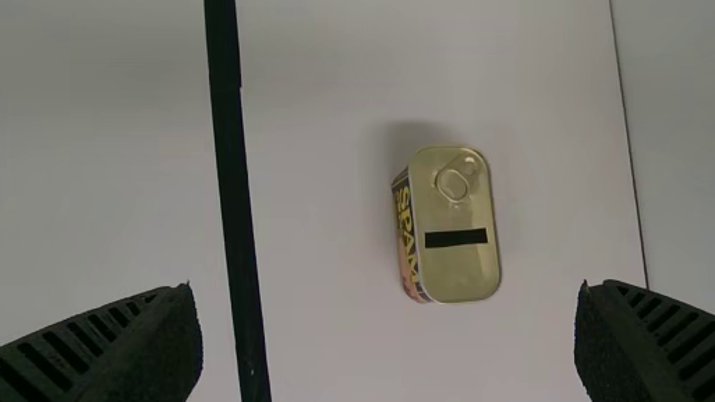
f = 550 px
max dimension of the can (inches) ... 3.8
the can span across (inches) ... 2.6
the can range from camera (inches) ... 13.5
